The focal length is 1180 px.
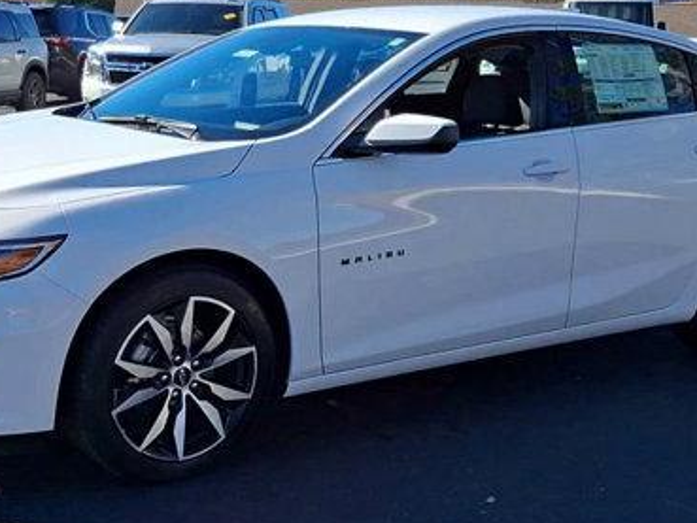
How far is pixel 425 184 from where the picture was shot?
4644 mm

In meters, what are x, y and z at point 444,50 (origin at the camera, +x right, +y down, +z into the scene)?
(0.40, -0.88, 4.94)

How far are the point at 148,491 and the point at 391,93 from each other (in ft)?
5.91

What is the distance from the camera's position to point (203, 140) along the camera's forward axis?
448 centimetres

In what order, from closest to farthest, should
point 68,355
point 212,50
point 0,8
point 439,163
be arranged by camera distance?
point 68,355, point 439,163, point 212,50, point 0,8

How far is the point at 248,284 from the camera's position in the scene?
4.33 m

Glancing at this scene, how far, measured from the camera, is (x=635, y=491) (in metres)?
4.44

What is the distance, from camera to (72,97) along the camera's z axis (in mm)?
21648

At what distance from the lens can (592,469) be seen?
4.64 metres

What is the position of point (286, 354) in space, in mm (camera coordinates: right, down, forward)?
(-236, 350, 4470)

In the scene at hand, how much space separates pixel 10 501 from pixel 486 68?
2.71 meters

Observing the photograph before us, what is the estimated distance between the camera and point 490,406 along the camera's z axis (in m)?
5.32

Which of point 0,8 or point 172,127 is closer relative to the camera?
point 172,127

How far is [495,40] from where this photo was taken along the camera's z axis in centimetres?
519

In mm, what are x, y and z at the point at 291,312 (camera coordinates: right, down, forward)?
(-211, 189, 4388)

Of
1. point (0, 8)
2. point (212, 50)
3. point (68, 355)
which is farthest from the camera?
point (0, 8)

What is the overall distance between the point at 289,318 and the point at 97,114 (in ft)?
5.02

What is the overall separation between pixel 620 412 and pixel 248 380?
1852 millimetres

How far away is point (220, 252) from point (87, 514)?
1016mm

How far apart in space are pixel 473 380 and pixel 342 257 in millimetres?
1499

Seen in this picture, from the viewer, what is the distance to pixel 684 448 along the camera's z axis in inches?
193

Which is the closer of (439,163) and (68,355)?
(68,355)

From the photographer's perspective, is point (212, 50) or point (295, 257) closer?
point (295, 257)
